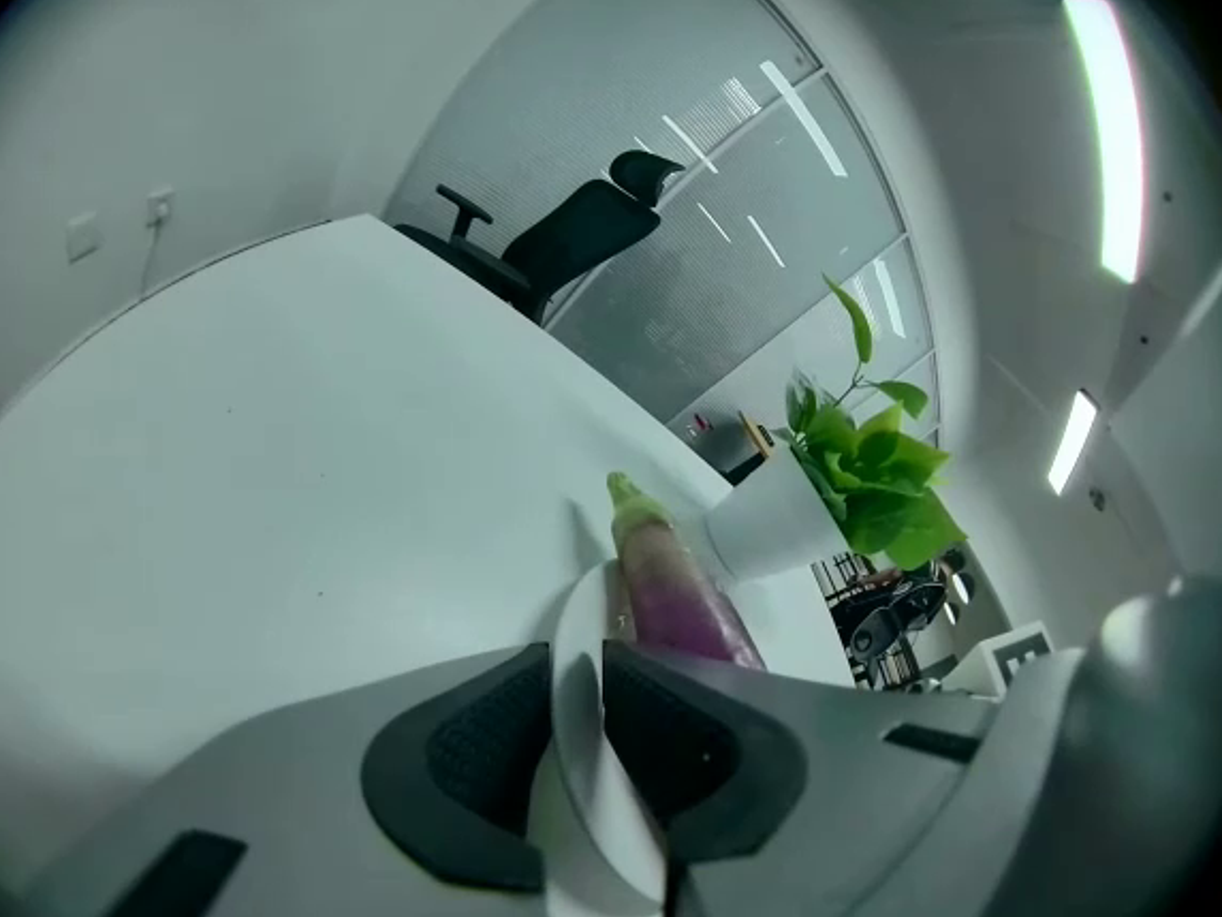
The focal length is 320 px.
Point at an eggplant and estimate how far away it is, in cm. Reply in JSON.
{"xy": [680, 610], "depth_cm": 11.4}
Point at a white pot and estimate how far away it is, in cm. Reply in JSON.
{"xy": [774, 524], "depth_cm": 22.9}
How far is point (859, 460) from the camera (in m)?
0.22
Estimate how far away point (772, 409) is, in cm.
219.5
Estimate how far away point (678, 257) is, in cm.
147.8
